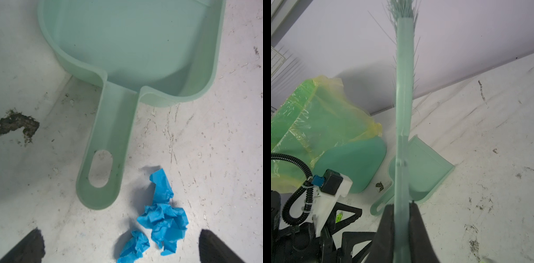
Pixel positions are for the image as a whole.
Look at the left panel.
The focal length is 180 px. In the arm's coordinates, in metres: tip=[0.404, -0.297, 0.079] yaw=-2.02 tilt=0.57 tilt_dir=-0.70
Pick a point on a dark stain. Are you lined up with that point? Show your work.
Dark stain: pixel (17, 127)
Going straight down, the gripper lands at: (110, 209)
Gap right in the picture: about -0.073 m
Gap up in the picture: about 0.065 m
Picture right, in the arm's axes = (cos(yaw), sin(yaw)) = (cos(-2.02), sin(-2.02)) = (-0.434, -0.901)
Picture up, in the arm's axes = (-sin(yaw), cos(yaw)) = (0.901, -0.434)
Move = gap right * picture right + gap up * picture up = -0.073 * (-0.434, -0.901) + 0.065 * (0.901, -0.434) = (0.090, 0.038) m
Goal = tip + move = (0.404, -0.297) + (0.090, 0.038) = (0.494, -0.259) m
Length of the move = sqrt(0.090^2 + 0.038^2) = 0.098 m
Lined up (within 0.02 m)? 0.098 >= 0.02, so no
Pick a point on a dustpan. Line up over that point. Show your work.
Dustpan: pixel (134, 39)
Going straight down, the gripper lands at: (110, 209)
Gap right in the picture: about 0.021 m
Gap up in the picture: about 0.140 m
Picture right, in the arm's axes = (cos(yaw), sin(yaw)) = (cos(-2.02), sin(-2.02)) = (-0.434, -0.901)
Picture up, in the arm's axes = (-sin(yaw), cos(yaw)) = (0.901, -0.434)
Move = gap right * picture right + gap up * picture up = 0.021 * (-0.434, -0.901) + 0.140 * (0.901, -0.434) = (0.117, -0.080) m
Goal = tip + move = (0.404, -0.297) + (0.117, -0.080) = (0.521, -0.377) m
Length of the move = sqrt(0.117^2 + (-0.080)^2) = 0.142 m
Lined up already (within 0.02 m)? 0.142 >= 0.02, so no
